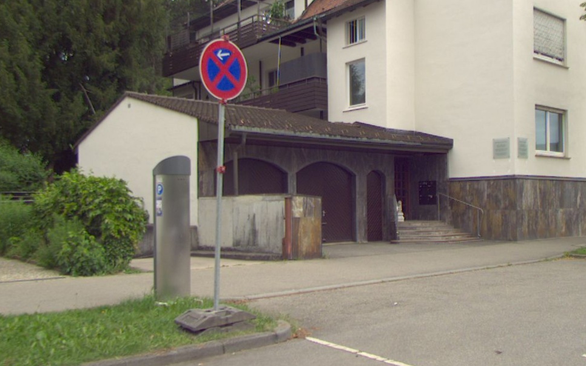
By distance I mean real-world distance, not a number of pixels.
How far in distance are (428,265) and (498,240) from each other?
632 centimetres

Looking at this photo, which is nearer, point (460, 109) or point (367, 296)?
point (367, 296)

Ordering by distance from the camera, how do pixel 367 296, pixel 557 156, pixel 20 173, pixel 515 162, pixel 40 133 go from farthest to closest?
1. pixel 40 133
2. pixel 20 173
3. pixel 557 156
4. pixel 515 162
5. pixel 367 296

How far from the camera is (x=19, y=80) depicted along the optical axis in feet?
80.2

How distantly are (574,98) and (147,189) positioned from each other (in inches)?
581

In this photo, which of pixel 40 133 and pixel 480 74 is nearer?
pixel 480 74

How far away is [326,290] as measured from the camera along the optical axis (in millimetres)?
9607

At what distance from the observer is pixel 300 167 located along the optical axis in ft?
59.3

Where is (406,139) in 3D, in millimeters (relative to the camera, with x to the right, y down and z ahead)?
(3588, -1311, 18884)

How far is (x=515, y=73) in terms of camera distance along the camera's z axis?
1853 cm

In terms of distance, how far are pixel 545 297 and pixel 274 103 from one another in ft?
56.0

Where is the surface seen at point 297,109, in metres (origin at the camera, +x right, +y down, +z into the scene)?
(0.19, -2.76, 23.79)

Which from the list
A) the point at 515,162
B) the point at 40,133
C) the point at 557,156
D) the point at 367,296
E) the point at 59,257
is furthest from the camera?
the point at 40,133

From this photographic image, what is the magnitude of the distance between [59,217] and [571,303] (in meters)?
8.88

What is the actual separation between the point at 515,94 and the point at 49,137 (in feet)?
62.7

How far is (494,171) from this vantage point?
62.6ft

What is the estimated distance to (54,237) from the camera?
1065cm

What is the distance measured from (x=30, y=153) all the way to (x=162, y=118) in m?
12.8

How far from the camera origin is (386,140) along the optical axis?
18.2 meters

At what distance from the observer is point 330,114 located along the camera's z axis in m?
22.9

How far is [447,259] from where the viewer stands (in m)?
13.6

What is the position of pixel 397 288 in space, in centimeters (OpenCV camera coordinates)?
(172, 168, 984)

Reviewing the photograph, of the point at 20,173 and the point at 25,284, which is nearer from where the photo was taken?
the point at 25,284
